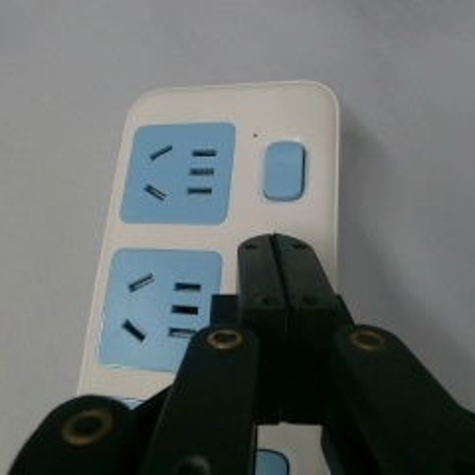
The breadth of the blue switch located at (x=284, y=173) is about 0.011 metres.
